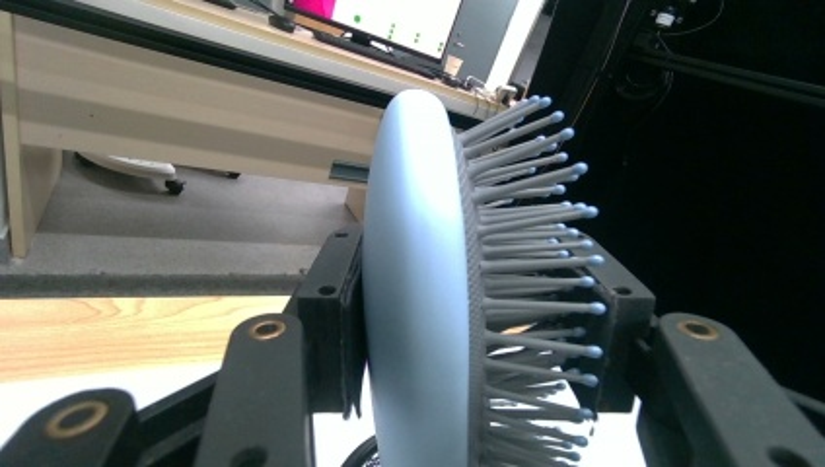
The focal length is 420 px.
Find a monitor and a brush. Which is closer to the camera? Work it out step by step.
Monitor: at (407, 24), depth ≈ 156.1 cm
Brush: at (454, 312), depth ≈ 7.2 cm
Depths: 7.2 < 156.1
Answer: brush
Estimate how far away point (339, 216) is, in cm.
198.1
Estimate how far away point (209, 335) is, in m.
0.316
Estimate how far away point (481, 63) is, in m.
4.878
